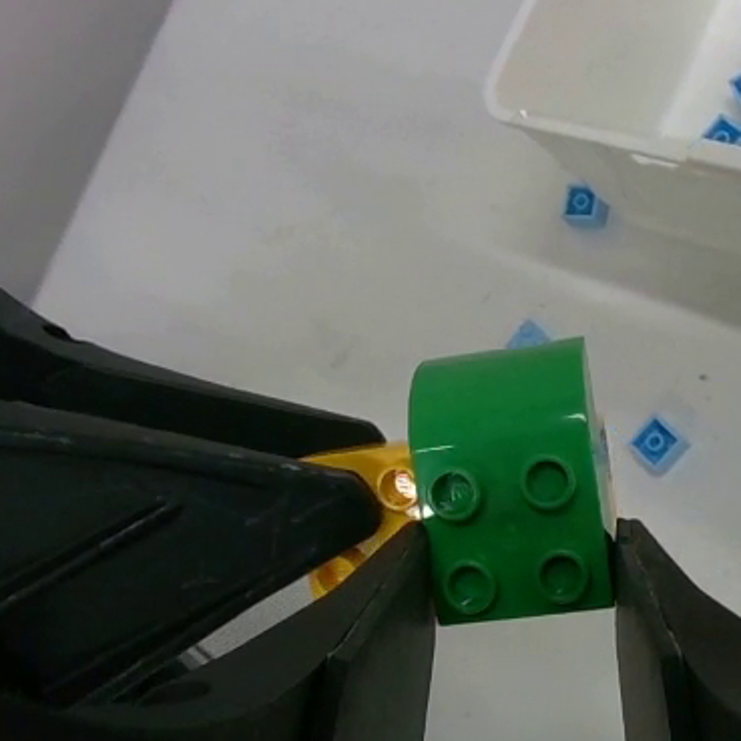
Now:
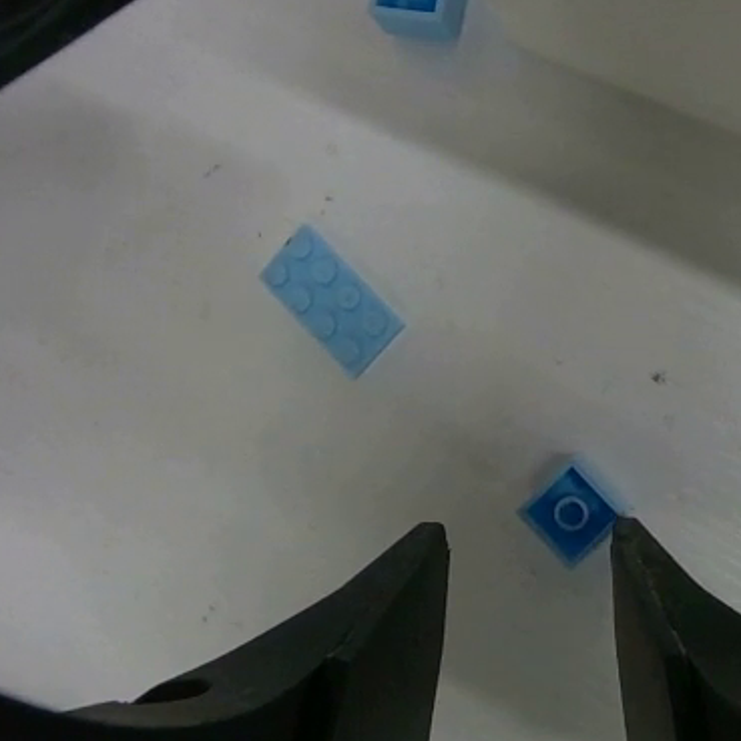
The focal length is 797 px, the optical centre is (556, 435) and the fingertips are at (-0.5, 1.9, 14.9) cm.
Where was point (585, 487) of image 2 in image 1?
[662, 429]
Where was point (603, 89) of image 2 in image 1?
[675, 241]
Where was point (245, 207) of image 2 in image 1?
[501, 313]
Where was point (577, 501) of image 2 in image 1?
[657, 435]
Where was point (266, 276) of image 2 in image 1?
[509, 344]
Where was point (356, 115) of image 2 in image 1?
[555, 265]
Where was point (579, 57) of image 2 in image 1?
[665, 228]
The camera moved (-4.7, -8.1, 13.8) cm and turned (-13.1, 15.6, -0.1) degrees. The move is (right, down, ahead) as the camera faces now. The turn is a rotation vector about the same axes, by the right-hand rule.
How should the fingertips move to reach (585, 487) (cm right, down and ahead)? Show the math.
Match in image 1: (662, 429)
Lens distortion: small
With the camera's turn undone = (662, 429) rotated by (13.1, -15.6, 0.1) degrees = (443, 242)
Disparity in y = 242 - 487 = -245 px
Pixels from centre = 242 - 435 = -193 px
Depth = (focal length × move down - pixels from centre × move ahead) / disparity = (797 × (-8.1) - (-193) × 13.8) / (-245) = (-6455.7 - (-2663.4)) / (-245) = -3792.3 / (-245) = 15.5 cm
Right of the camera = (x - centre x) × depth / focal length = (585 - 556) × 15.5 / 797 = 0.6 cm
Down from the camera = (y - centre y) × depth / focal length = (487 - 435) × 15.5 / 797 = 1.0 cm
Offset = (right, down, depth) - fingertips = (0.6, 1.0, 15.5) - (-0.5, 1.9, 14.9) = (1.1, -0.9, 0.6) cm
Is that point where the fingertips would close? maybe
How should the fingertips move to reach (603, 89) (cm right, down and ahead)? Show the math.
Match in image 1: (675, 241)
Lens distortion: small
With the camera's turn undone = (675, 241) rotated by (13.1, -15.6, 0.1) degrees = (457, 33)
Disparity in x = 457 - 603 = -146 px
Pixels from centre = 457 - 556 = -99 px
Depth = (focal length × move right - pixels from centre × move ahead) / disparity = (797 × (-4.7) - (-99) × 13.8) / (-146) = (-3745.9 - (-1366.2)) / (-146) = -2379.7 / (-146) = 16.3 cm
Right of the camera = (x - centre x) × depth / focal length = (603 - 556) × 16.3 / 797 = 1.0 cm
Down from the camera = (y - centre y) × depth / focal length = (89 - 435) × 16.3 / 797 = -7.1 cm
Offset = (right, down, depth) - fingertips = (1.0, -7.1, 16.3) - (-0.5, 1.9, 14.9) = (1.5, -9.0, 1.4) cm
Is that point where the fingertips would close? no
